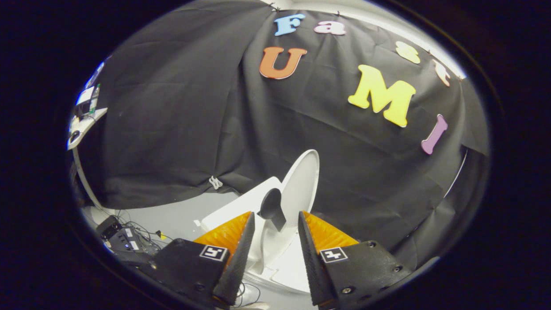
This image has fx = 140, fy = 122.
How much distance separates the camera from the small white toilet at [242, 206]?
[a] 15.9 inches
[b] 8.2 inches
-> [a] 15.9 inches
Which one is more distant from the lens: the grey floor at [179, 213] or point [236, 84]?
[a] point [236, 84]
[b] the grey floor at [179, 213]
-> [a] point [236, 84]
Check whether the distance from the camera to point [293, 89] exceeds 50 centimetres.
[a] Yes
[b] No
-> [a] Yes
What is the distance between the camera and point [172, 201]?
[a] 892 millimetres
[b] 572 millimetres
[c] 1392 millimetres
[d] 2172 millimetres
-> [a] 892 millimetres
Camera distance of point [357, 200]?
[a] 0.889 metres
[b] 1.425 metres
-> [a] 0.889 metres
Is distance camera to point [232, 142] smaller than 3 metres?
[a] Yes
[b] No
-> [a] Yes
